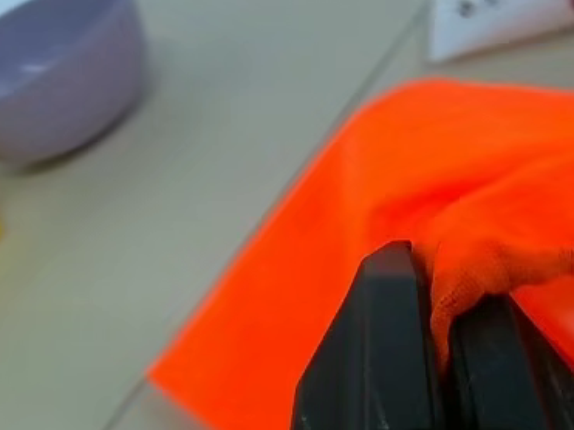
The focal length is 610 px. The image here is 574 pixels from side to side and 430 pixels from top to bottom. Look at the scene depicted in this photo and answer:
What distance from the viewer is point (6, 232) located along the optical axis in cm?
33.9

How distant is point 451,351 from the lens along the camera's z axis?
0.06 meters

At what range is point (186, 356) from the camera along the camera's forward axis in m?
0.20

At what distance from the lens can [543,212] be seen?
67mm

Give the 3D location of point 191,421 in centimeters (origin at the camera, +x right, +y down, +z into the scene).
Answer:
(-2.9, 6.4, 19.3)

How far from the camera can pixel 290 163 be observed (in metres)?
0.27

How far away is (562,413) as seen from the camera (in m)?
0.06

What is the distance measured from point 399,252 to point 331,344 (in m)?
0.01

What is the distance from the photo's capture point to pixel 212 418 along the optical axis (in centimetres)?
18.1

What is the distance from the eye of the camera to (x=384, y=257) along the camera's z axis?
0.07 m

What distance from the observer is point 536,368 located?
62 millimetres

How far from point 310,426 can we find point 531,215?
3.4 centimetres

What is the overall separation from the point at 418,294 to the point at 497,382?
0.043 ft

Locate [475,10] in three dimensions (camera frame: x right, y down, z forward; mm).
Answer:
(90, -99, 283)

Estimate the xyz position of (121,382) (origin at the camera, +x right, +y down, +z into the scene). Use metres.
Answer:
(-0.057, 0.059, 0.221)

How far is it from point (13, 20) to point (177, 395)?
30.5 cm
